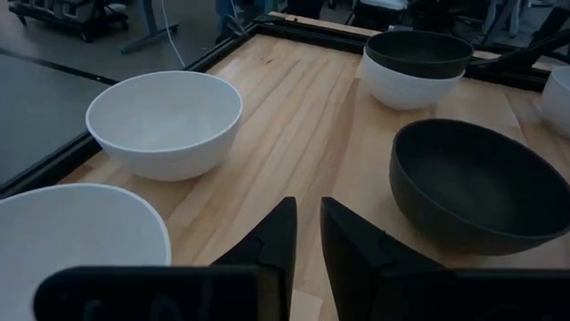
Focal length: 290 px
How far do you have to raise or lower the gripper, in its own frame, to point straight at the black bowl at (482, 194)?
Down by 3 inches

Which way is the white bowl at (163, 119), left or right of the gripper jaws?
Left

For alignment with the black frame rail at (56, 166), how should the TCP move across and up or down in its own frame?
Left by 10 inches, down by 2 inches

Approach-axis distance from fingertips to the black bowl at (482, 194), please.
Approximately 7 inches

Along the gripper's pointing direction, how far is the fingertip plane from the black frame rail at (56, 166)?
Approximately 7 inches

